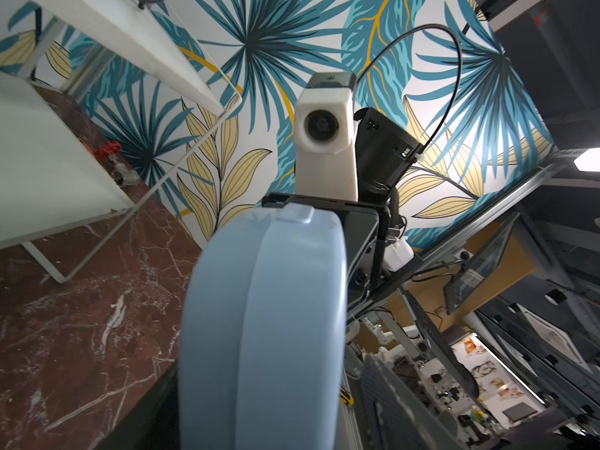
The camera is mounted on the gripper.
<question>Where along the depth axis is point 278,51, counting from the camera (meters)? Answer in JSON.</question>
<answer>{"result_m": 0.672}</answer>
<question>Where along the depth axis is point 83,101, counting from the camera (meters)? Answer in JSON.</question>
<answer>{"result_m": 0.684}</answer>
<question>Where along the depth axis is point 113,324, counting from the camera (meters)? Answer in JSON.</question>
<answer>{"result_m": 0.366}</answer>
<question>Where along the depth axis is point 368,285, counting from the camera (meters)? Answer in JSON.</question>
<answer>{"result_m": 0.192}</answer>
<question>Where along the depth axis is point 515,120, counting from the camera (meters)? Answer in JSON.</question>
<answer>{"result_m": 0.733}</answer>
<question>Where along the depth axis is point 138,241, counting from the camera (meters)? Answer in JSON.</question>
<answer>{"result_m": 0.524}</answer>
